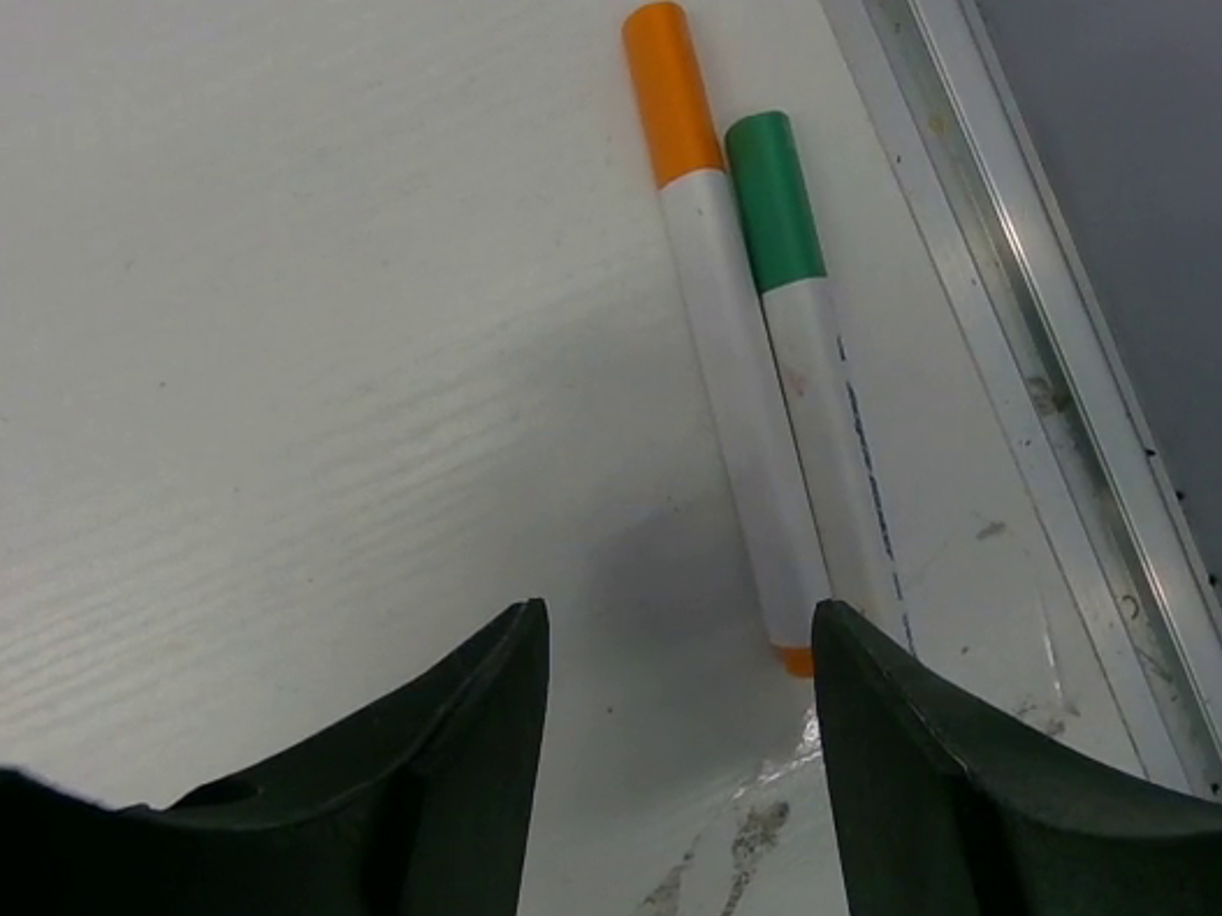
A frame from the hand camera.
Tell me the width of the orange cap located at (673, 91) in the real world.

Approximately 0.013m.

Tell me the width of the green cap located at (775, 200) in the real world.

Approximately 0.012m.

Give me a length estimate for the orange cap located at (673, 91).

Approximately 0.031m.

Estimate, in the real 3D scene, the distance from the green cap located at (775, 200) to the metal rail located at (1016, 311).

Approximately 0.067m.

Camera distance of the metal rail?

Approximately 0.197m.

